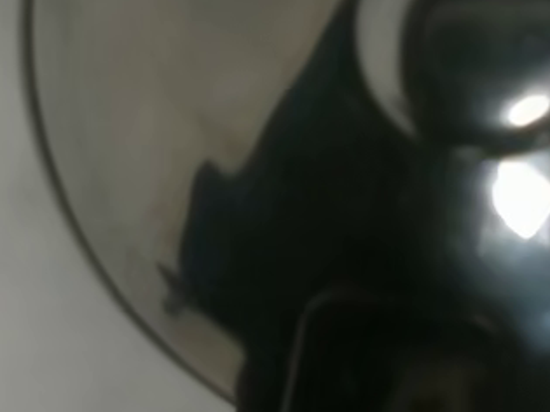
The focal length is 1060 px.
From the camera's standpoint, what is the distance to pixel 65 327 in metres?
0.233

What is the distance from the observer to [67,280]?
9.09 inches

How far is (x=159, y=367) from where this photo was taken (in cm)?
22.8

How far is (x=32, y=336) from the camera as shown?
235mm

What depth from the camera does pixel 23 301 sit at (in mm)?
234

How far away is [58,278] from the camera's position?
0.759ft
